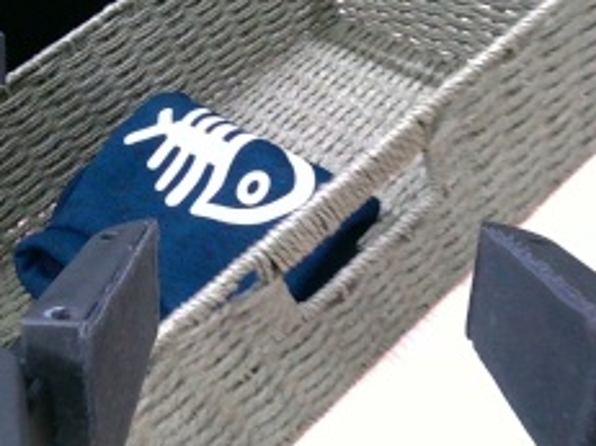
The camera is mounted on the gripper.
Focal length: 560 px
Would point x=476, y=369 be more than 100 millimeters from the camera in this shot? yes
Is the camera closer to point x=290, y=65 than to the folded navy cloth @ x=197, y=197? no
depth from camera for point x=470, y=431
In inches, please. 10.2 inches
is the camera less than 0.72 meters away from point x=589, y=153 yes
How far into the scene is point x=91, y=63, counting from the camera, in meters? 0.383 meters
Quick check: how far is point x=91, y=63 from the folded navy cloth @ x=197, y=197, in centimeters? 13.9 centimeters
